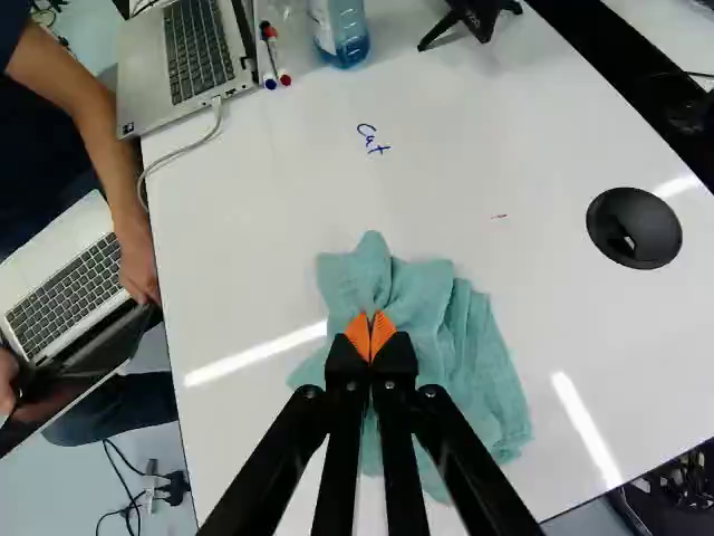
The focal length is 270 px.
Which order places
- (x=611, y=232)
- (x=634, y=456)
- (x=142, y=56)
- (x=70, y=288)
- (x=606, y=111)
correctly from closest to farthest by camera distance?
1. (x=634, y=456)
2. (x=611, y=232)
3. (x=606, y=111)
4. (x=142, y=56)
5. (x=70, y=288)

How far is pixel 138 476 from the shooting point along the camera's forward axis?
3.281 ft

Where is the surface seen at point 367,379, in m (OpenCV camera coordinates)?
(0.000, 0.049, 0.130)

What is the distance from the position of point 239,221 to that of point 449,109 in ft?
0.967

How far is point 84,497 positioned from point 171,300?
1.442 metres

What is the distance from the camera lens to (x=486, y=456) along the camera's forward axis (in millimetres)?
96

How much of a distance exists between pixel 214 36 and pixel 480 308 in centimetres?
56.6

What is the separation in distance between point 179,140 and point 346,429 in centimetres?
45.7

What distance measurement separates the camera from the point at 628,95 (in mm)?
309

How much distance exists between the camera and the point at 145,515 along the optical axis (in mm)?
946

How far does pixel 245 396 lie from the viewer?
26.0 centimetres

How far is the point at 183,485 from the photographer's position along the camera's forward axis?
960 mm

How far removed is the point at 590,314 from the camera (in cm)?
24.0

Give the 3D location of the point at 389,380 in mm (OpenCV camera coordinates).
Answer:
(11, 50, 131)

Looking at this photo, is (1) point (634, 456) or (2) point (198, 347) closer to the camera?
(1) point (634, 456)

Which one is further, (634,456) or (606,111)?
(606,111)

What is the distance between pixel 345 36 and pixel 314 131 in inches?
4.90

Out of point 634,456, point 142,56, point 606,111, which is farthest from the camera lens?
point 142,56

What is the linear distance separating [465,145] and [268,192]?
24.6 centimetres

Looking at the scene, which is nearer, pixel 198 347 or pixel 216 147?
pixel 198 347

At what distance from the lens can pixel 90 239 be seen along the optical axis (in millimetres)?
487

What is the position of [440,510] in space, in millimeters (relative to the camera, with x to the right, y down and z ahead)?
(58, 184, 208)

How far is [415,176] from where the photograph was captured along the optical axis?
31.0 centimetres
